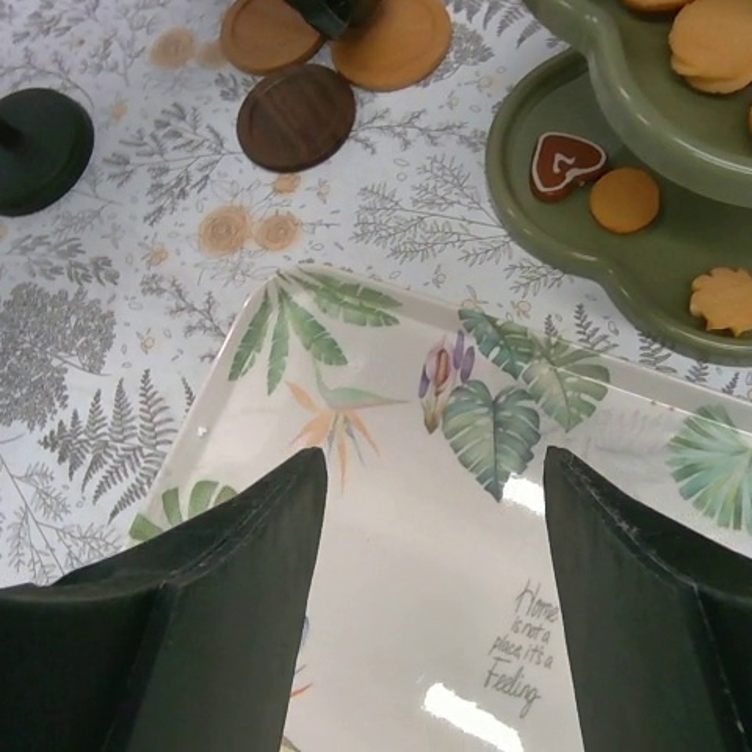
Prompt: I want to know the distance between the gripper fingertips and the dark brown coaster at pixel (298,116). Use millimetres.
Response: 373 millimetres

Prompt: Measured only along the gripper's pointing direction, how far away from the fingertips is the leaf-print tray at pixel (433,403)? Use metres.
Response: 0.143 metres

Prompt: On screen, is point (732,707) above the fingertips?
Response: no

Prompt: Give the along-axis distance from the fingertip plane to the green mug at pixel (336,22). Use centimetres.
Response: 37.0 centimetres

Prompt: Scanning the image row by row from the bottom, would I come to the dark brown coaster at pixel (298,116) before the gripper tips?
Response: no

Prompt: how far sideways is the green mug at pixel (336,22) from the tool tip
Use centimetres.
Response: left 7.0 centimetres

